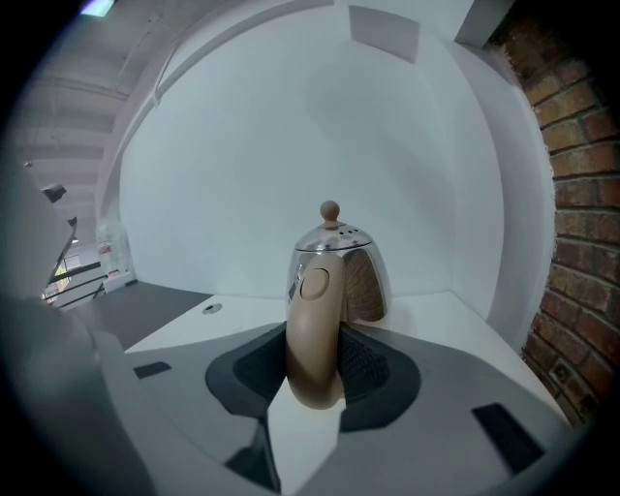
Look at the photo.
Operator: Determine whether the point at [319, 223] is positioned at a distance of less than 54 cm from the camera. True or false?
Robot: true
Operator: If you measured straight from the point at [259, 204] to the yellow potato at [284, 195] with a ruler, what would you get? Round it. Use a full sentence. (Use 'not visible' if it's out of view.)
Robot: not visible
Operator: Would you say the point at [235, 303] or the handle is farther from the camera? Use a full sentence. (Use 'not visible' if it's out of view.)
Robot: Of the point at [235, 303] and the handle, the one sitting further away is the point at [235, 303].
